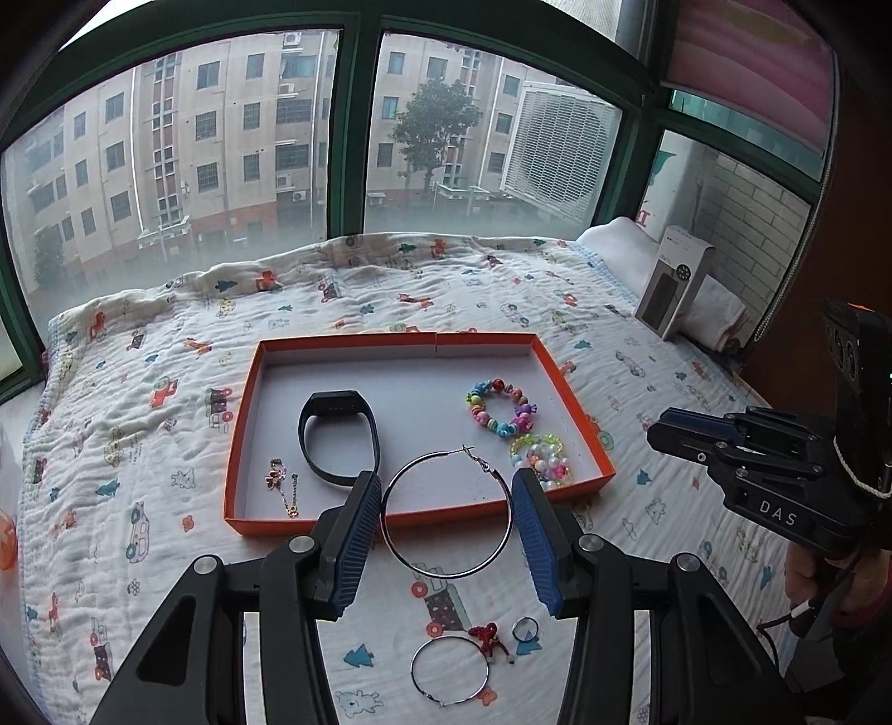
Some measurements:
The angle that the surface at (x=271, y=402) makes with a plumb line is 88 deg.
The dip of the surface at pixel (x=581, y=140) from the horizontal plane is 89 deg.
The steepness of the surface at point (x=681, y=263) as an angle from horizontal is 88 deg.
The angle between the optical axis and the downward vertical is 49 deg.
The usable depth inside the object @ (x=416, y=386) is 2.6 centimetres.
